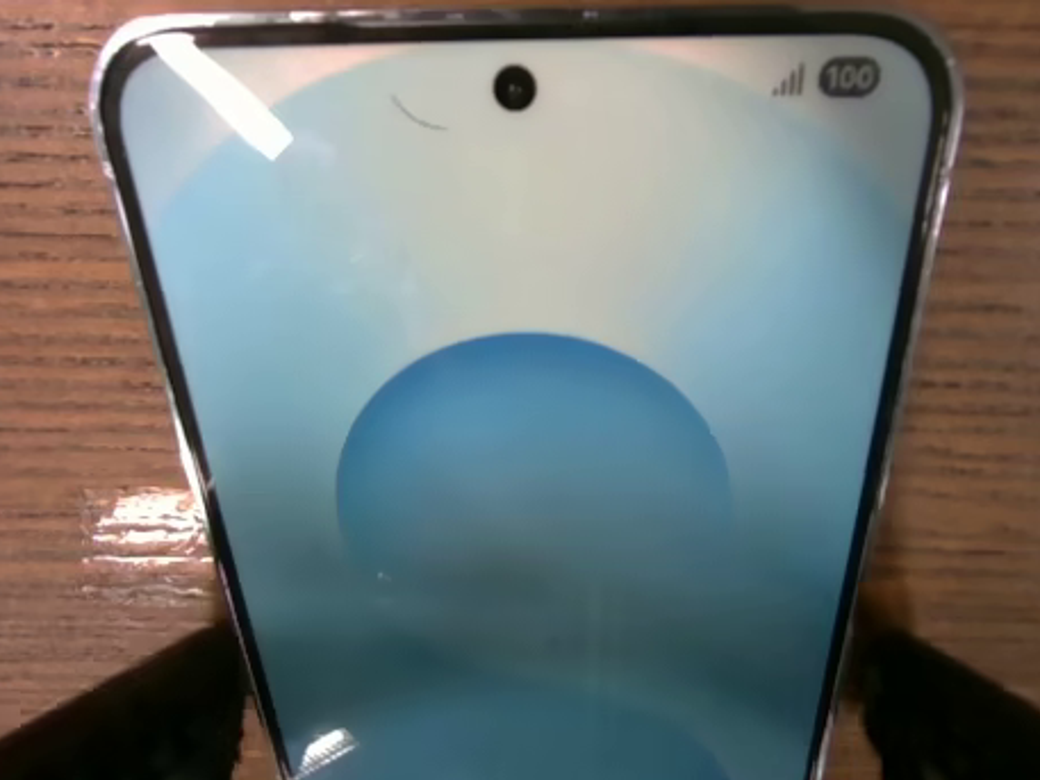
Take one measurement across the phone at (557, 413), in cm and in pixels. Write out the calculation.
True size ~ 7.2 cm
Opposite edges: (176, 413), (893, 413)
Size in the image = 893 - 176 = 717 px
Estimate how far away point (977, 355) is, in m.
0.079
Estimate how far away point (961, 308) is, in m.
0.077
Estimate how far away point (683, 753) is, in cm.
9.4
